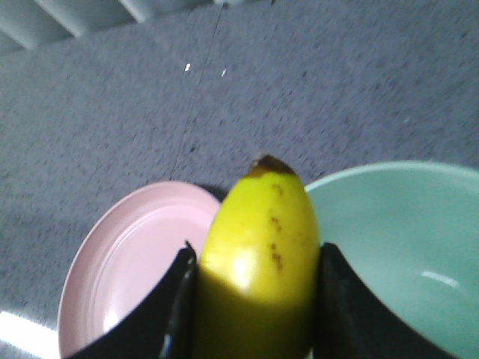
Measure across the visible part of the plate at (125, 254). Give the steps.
Actual size ≈ 18.2 cm
Edge pixels: (58, 313), (203, 189)
Size in pixels = √((203 − 58)² + (313 − 189)²) = 191 px
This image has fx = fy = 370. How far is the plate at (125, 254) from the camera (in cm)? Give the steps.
Distance from the camera = focal length × actual size / size in pixels = 370 × 18.2 / 191 = 35.3 cm
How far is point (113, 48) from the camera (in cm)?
55.0
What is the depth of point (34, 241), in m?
0.443
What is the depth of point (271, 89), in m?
0.380
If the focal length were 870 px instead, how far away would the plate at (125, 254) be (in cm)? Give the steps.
Distance from the camera = focal length × actual size / size in pixels = 870 × 18.2 / 191 = 82.9 cm
